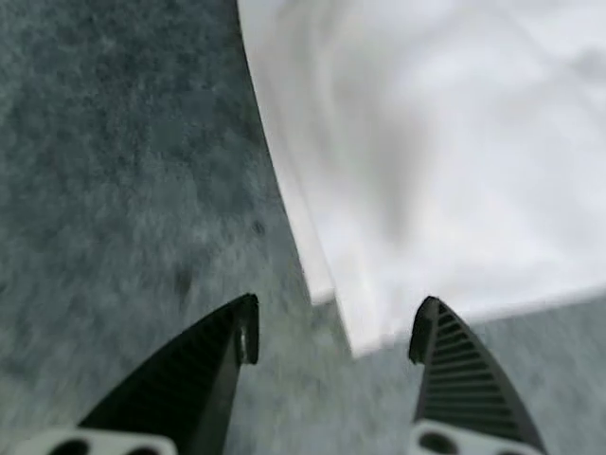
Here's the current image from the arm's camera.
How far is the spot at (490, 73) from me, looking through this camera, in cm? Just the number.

14.4

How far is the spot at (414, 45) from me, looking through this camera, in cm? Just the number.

14.0

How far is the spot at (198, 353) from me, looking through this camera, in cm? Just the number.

9.9

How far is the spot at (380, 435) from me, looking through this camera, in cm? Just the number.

17.4

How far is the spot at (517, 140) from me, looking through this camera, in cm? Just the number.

14.9

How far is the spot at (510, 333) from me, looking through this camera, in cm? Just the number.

16.5

